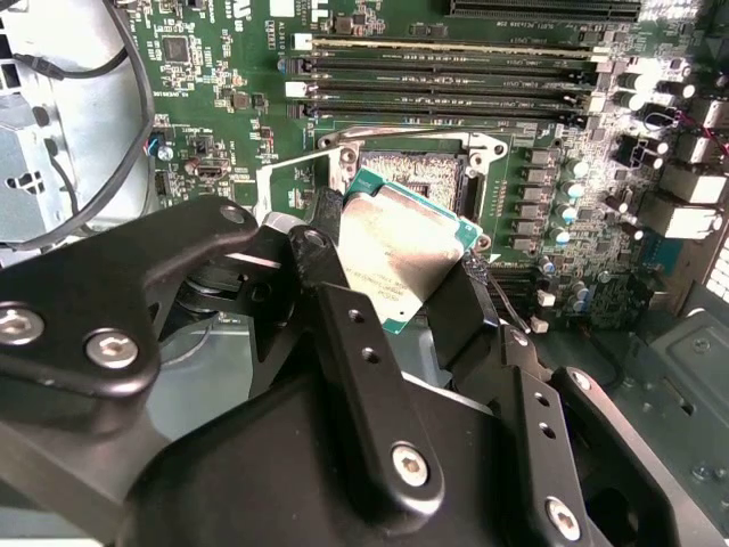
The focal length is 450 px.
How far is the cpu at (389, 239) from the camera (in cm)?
15.1
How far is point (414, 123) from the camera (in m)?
0.238
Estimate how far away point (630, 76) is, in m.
0.227
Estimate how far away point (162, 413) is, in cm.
22.8
